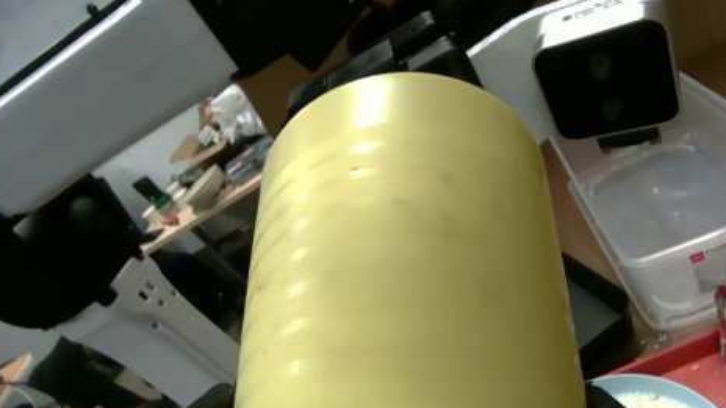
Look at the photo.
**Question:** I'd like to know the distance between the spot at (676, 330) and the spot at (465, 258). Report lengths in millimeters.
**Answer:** I'd say 503 mm.

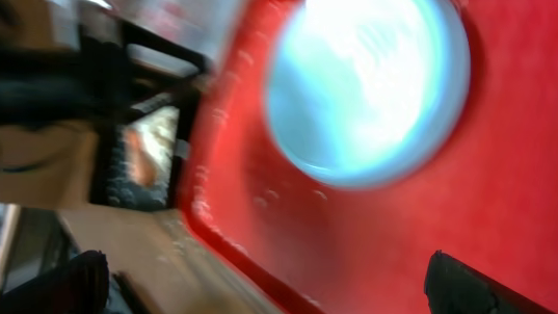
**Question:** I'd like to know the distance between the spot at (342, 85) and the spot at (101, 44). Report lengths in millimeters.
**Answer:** I'd say 184 mm.

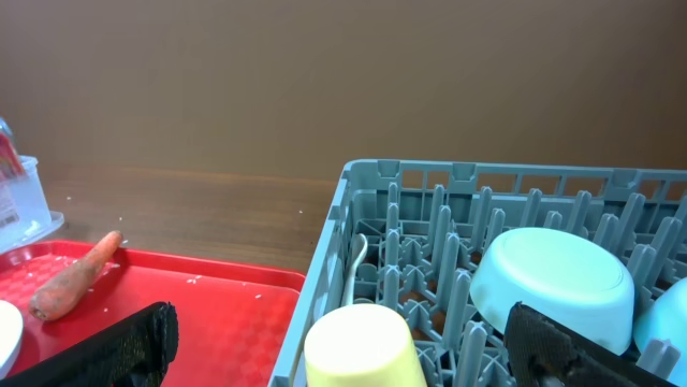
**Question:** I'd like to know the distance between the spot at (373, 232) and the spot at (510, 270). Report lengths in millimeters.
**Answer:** I'd say 210 mm.

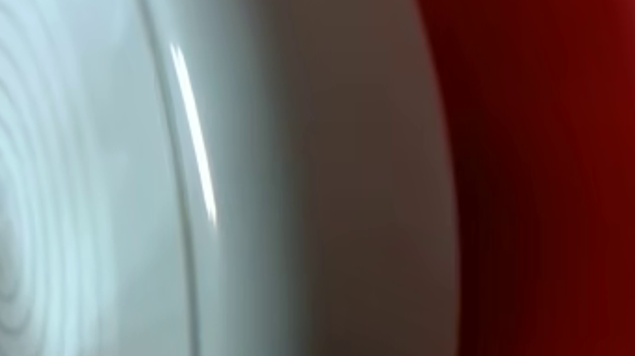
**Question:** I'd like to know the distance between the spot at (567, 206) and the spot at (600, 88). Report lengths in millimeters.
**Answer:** I'd say 15 mm.

